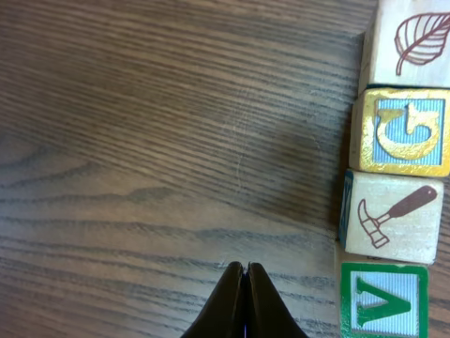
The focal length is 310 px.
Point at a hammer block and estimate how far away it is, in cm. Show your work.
Pixel: (391, 210)
Opposite edges: (385, 258), (395, 176)
Span in the image = sqrt((395 - 385)^2 + (258 - 176)^2) = 83 px
Physical span ≈ 2.9 cm
Distance from the camera = focal length * physical span / span in the image = 310 * 2.9 / 83 = 10.8 cm
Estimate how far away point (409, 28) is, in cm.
10.3
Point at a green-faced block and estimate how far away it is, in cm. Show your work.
Pixel: (382, 287)
Opposite edges: (340, 300), (427, 300)
Span in the image = 427 - 340 = 87 px
Physical span ≈ 3.0 cm
Distance from the camera = focal length * physical span / span in the image = 310 * 3.0 / 87 = 10.7 cm
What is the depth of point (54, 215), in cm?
17.3
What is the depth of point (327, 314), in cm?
14.3
